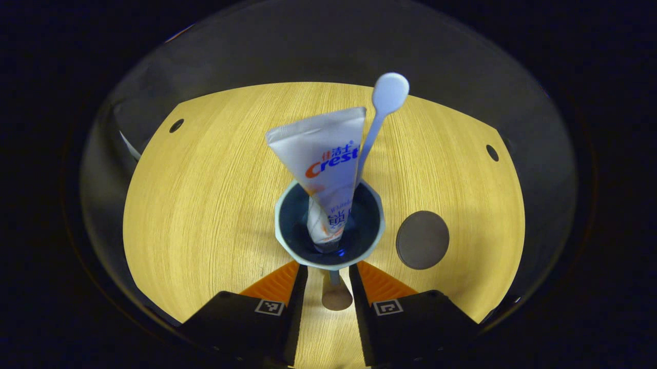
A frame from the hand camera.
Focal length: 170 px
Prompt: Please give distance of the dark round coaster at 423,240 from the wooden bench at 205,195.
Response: 36.2 centimetres.

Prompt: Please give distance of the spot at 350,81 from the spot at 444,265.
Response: 46.3 centimetres.

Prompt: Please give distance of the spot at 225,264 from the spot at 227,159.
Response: 20.2 centimetres.

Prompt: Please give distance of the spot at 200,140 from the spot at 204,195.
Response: 15.7 centimetres.

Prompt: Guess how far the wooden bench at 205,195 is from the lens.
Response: 22.5 centimetres.

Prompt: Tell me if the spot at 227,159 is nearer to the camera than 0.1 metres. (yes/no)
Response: No.

